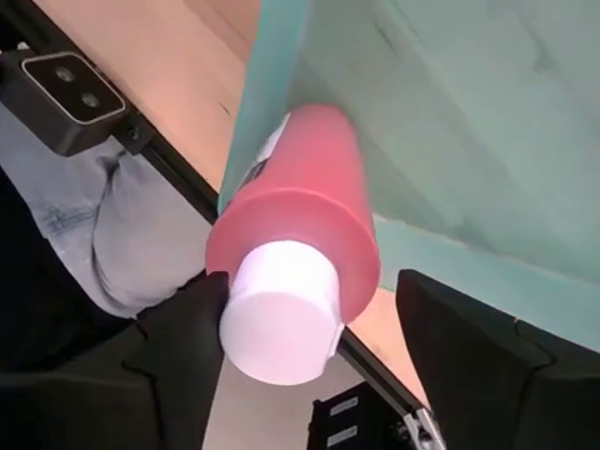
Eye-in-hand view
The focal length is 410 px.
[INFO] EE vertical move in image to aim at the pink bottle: up
